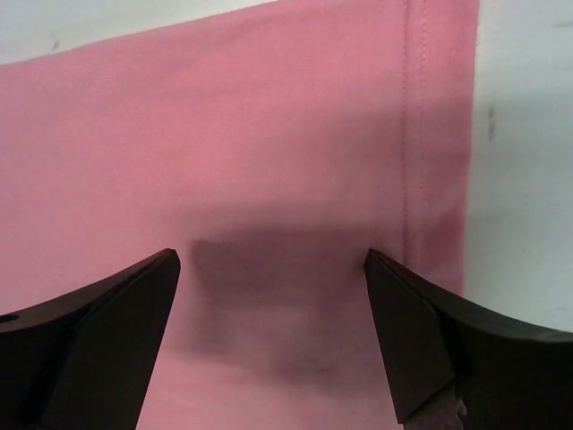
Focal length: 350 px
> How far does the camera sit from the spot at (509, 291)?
14cm
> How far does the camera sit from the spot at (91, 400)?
8cm
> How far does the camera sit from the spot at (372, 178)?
14cm
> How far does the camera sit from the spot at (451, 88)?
13cm
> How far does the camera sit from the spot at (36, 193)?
17cm
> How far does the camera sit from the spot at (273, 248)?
15cm
